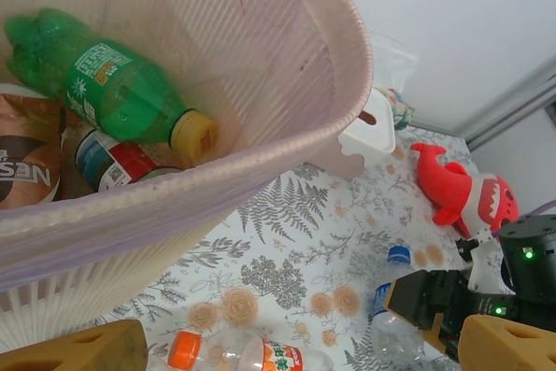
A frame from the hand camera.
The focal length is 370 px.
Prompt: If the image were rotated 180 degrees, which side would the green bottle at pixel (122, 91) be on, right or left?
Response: right

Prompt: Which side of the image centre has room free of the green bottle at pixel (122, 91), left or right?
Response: right

